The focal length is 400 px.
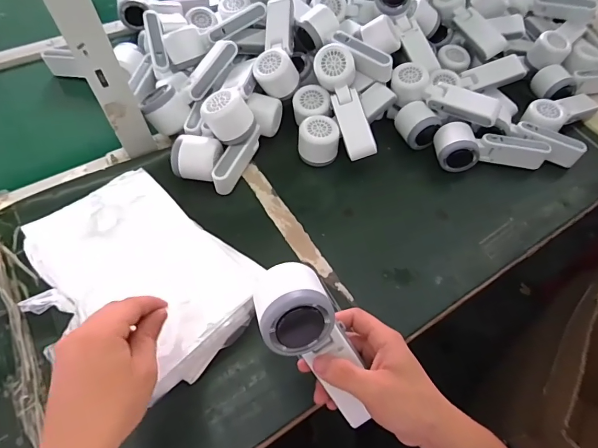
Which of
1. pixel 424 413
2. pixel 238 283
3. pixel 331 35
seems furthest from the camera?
pixel 331 35

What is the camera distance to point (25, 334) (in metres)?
0.46

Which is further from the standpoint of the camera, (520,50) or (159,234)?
(520,50)

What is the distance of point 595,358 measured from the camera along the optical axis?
3.148ft

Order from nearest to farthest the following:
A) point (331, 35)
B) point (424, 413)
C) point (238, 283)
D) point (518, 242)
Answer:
point (424, 413)
point (238, 283)
point (518, 242)
point (331, 35)

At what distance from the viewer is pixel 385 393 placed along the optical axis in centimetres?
32.0

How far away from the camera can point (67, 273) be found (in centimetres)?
43.5

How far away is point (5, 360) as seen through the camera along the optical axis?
1.488ft

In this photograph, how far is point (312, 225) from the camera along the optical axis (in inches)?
20.93

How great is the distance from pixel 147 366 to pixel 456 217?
1.362ft

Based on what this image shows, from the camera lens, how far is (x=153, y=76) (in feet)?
2.12

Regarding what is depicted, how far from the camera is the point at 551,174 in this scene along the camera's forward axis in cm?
58.6

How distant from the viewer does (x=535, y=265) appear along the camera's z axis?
1.24m

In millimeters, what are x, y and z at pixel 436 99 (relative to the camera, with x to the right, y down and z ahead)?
(206, -186, 572)

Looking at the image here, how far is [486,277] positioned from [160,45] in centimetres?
58.2

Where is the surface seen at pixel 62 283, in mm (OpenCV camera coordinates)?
(-239, 59, 433)

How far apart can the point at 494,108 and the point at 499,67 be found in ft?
0.40

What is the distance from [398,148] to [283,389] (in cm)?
38.0

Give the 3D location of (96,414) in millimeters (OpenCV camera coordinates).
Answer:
(-138, 131, 295)

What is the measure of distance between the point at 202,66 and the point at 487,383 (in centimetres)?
85.2

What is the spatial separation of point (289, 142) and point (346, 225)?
0.17 meters

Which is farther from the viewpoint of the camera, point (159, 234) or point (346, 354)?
point (159, 234)

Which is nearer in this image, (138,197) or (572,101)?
(138,197)
